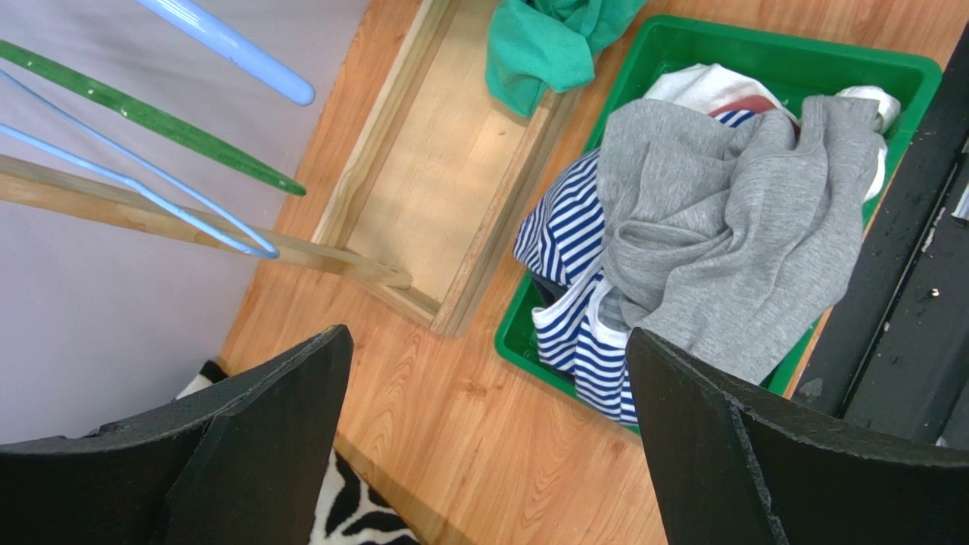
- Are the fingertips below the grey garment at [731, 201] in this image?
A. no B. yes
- B.
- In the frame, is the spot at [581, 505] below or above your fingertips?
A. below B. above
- A.
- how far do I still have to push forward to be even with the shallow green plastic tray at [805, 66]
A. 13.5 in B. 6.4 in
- A.
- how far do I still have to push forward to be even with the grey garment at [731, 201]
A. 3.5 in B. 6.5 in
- B.
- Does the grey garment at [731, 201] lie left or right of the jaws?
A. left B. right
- B.
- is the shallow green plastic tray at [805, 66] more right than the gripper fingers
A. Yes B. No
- A.
